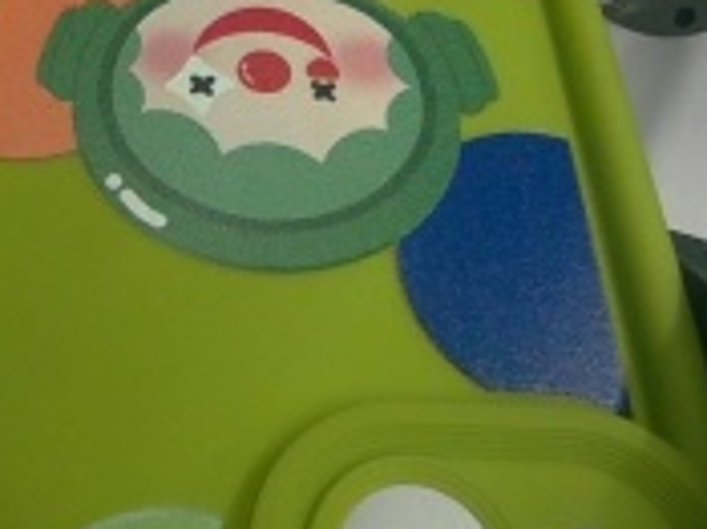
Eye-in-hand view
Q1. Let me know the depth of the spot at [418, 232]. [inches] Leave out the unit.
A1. 3.2

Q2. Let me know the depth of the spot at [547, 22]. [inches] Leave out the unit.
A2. 3.7

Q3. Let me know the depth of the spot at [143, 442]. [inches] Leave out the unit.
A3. 2.7

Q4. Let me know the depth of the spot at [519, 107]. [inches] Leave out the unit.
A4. 3.5

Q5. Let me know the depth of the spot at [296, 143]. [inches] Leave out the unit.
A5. 3.2

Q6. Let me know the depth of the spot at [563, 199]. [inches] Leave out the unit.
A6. 3.3

